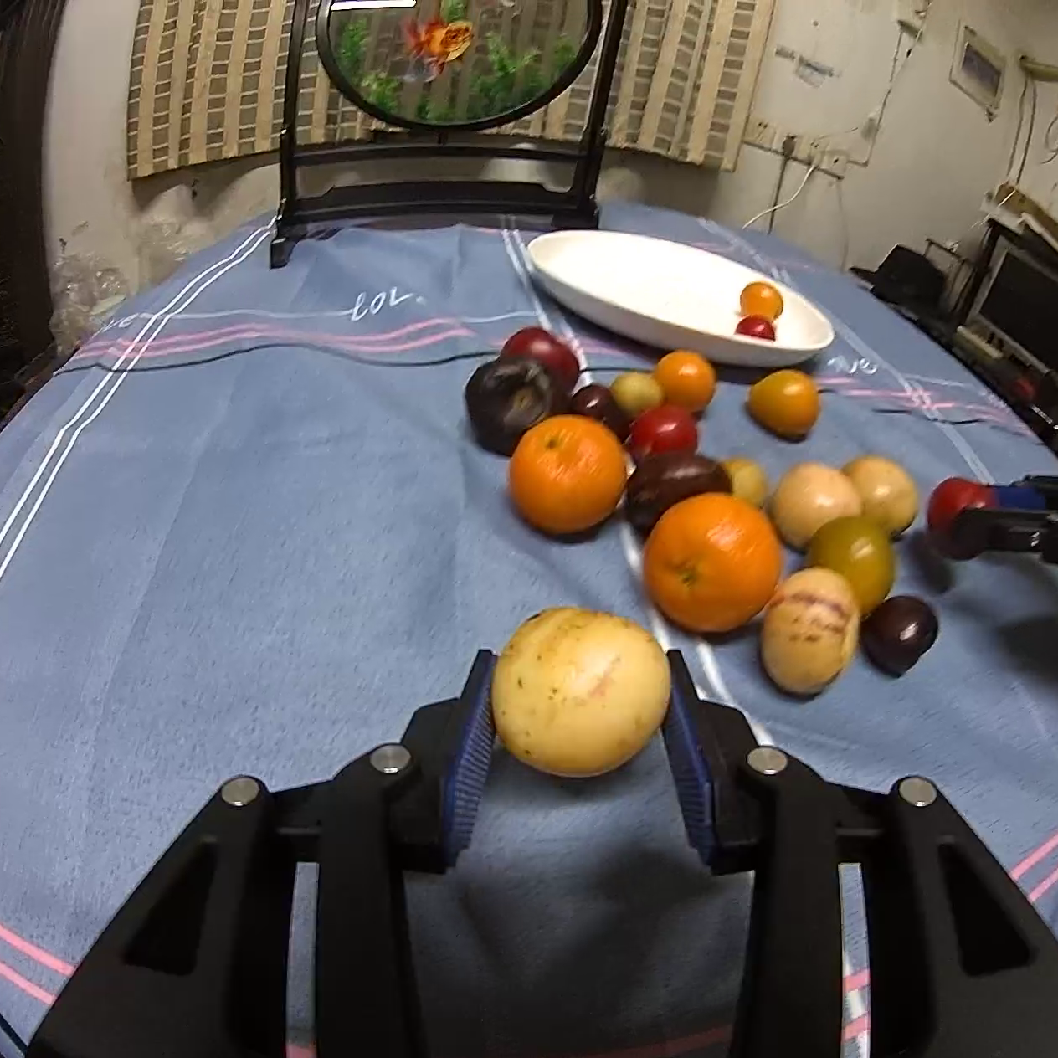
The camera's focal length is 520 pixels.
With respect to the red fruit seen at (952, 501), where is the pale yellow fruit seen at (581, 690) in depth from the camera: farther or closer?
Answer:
Closer.
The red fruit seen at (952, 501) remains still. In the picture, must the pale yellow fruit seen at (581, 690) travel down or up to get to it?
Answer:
Up.
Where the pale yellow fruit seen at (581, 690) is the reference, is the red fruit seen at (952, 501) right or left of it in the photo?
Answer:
Right.
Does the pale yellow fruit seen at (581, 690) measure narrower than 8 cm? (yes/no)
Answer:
Yes.
